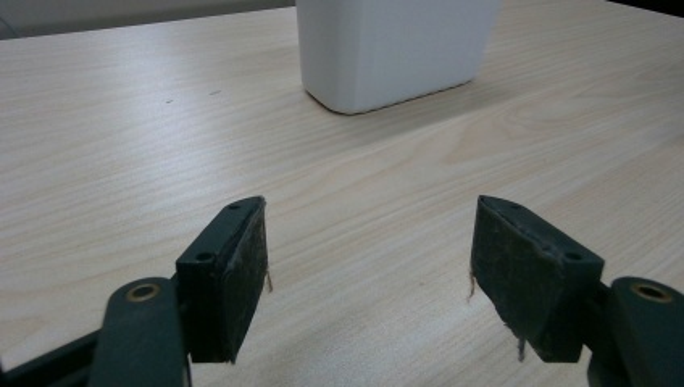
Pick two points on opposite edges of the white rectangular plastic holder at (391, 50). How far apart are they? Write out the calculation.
Physical size ≈ 14.2 cm
Edge pixels: (300, 57), (481, 57)
Apparent size = 481 − 300 = 181 px
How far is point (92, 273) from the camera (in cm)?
14.2
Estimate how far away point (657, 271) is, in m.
0.154
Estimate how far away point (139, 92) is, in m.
0.264
